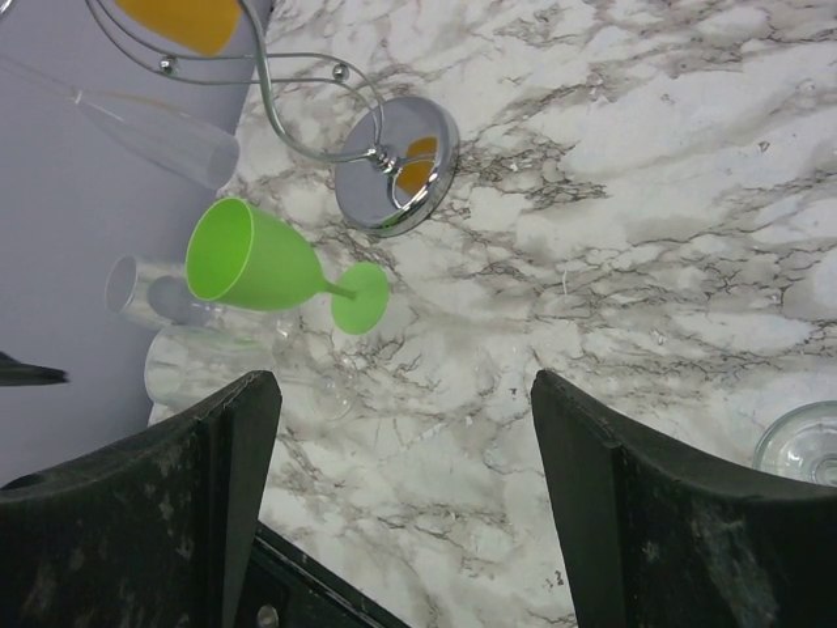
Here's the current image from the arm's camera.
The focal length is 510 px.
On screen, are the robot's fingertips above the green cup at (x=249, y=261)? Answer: no
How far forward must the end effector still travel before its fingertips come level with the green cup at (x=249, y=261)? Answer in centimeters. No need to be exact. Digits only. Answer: 19
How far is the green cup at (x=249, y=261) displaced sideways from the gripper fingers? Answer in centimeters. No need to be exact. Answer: left by 12
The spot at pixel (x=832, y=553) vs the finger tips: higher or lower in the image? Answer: lower
